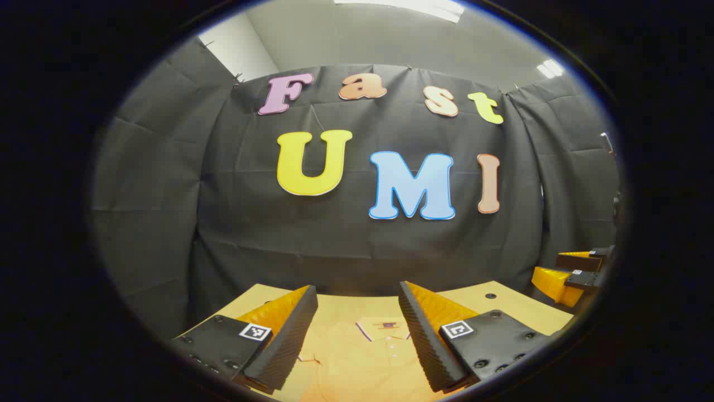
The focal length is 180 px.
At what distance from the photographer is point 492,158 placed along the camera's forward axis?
49.9cm

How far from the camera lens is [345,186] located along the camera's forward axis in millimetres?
499

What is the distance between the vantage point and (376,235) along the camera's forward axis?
496 mm

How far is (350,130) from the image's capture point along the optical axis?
1.654ft

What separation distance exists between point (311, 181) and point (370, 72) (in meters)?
0.560

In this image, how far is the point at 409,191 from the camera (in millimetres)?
499

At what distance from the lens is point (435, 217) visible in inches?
19.55

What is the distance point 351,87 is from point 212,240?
809 mm

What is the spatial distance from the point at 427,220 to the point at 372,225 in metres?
0.164

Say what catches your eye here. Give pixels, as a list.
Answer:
- table [519, 307]

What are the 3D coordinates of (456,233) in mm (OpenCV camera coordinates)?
(317, 100, 498)

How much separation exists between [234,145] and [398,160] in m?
0.571

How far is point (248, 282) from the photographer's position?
485mm

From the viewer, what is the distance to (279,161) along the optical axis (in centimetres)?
49.6

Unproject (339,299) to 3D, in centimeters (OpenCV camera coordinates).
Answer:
(-4.0, 25.8, 37.8)
